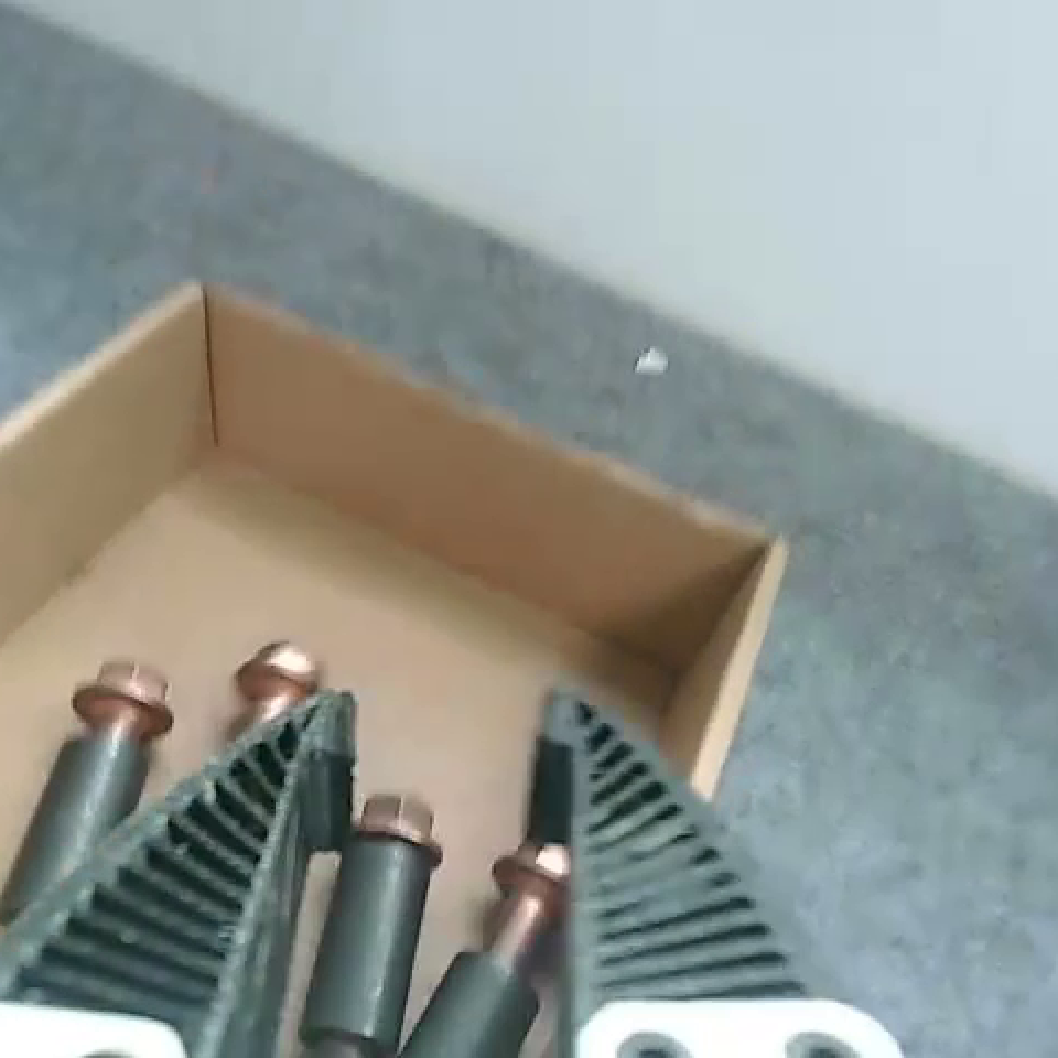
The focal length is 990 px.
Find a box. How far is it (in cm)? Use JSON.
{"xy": [232, 483], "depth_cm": 26.9}
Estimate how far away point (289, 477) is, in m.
0.268
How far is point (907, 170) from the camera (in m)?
0.287
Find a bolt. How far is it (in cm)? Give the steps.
Location: (276, 677)
Endpoints: (244, 699), (310, 655)
Size in pixels = √((310 − 244)² + (699 − 655)²) = 79 px
Real size ≈ 1.6 cm
Distance = focal length × real size / size in pixels = 990 × 1.6 / 79 = 20.1 cm
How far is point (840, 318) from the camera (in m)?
0.324
